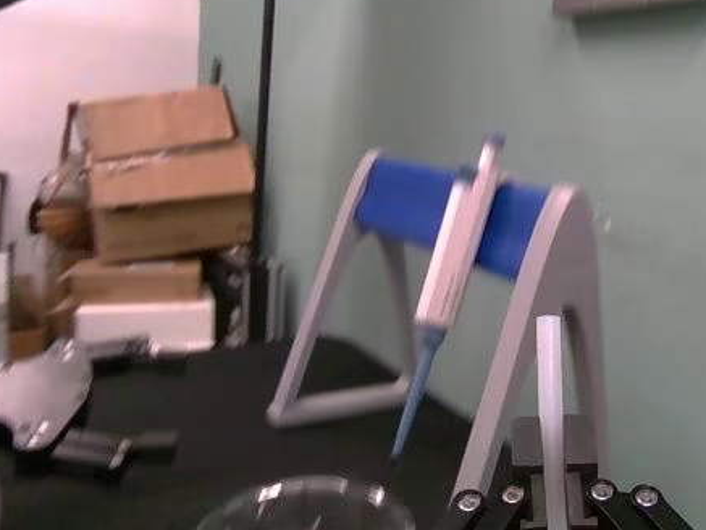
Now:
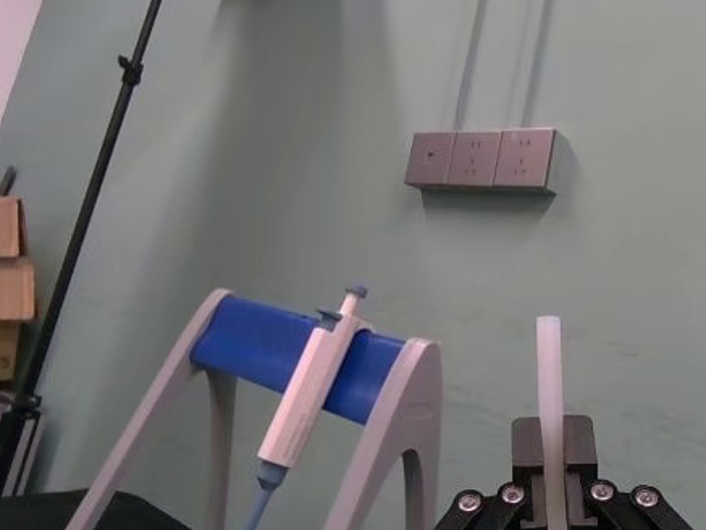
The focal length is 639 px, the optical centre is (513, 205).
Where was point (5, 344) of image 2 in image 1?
[241, 212]
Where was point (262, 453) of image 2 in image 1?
[419, 315]
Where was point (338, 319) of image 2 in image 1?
[476, 174]
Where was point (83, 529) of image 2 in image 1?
[295, 372]
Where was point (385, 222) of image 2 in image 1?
[538, 60]
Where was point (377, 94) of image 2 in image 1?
out of view
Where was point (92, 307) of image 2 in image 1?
[298, 175]
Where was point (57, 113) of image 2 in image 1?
[236, 0]
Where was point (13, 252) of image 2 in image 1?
[229, 134]
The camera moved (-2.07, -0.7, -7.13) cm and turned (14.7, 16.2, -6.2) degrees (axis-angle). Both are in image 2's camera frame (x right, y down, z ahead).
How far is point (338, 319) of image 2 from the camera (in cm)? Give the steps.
Same point in image 1: (476, 174)
Lens distortion: small
With the camera's turn undone = (476, 174) rotated by (-14.7, -16.2, 6.2) degrees = (278, 329)
Disparity in x = 278 - 338 = -60 px
Pixels from centre = 278 - 513 = -235 px
Depth = (focal length × move right - pixels from centre × move ahead) / disparity = (639 × (-2.07) - (-235) × (-7.13)) / (-60) = (-1322.73 - 1675.55) / (-60) = -2998.28 / (-60) = 50.0 cm
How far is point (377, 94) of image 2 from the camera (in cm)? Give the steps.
Same point in image 1: out of view, so can't triangulate
Depth ≈ 116.8 cm
